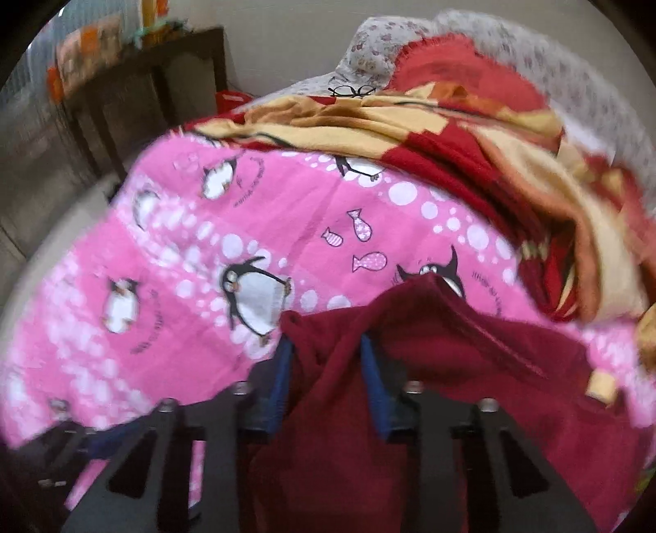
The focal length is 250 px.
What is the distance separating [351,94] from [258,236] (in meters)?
0.541

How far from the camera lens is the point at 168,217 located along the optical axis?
0.603ft

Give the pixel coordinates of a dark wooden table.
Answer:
(149, 57)

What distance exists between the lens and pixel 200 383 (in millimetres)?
135

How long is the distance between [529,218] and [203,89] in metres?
1.847

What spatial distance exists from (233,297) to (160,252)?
8.4 cm

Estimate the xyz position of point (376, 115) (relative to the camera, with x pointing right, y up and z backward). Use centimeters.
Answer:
(4.4, 14.7, -19.5)

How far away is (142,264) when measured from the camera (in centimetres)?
16.8

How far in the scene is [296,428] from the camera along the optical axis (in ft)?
0.308

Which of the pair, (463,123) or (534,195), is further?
(463,123)

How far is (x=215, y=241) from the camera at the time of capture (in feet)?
0.542

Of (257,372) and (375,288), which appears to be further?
(375,288)

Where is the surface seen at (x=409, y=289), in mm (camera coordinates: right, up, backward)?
(36, -6, -110)

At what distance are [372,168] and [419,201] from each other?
43mm

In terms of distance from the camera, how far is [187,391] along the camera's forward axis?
13.2cm

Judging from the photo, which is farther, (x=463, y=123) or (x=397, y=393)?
(x=463, y=123)

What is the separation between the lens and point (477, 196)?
157 millimetres

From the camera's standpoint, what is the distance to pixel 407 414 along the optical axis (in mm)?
67
